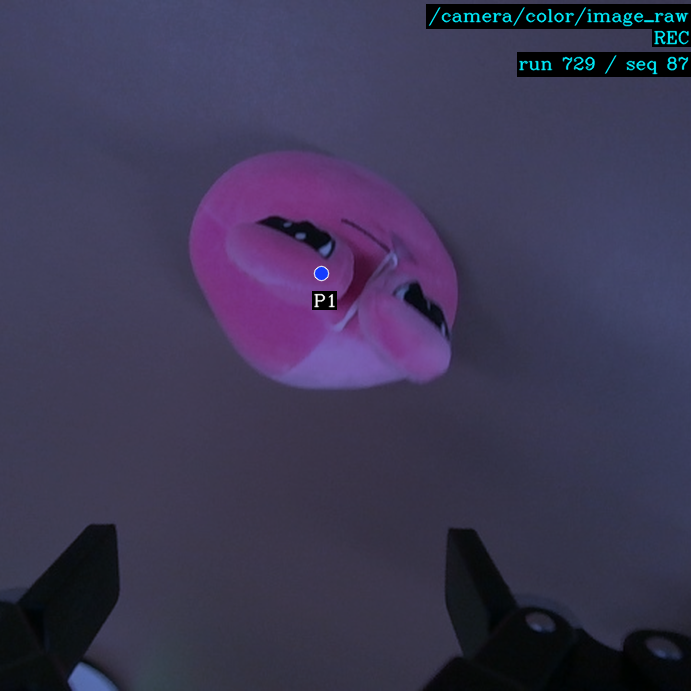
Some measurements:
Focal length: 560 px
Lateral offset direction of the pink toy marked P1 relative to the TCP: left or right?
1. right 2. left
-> 1
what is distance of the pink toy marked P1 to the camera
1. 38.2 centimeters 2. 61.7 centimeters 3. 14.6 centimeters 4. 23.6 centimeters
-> 4
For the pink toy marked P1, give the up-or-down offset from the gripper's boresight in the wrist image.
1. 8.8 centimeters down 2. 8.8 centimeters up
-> 2
